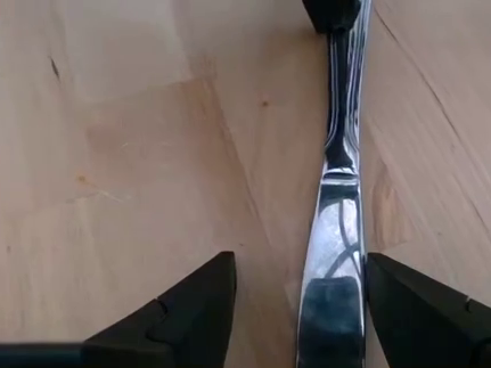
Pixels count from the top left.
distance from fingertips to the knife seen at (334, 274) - 0.018 metres.
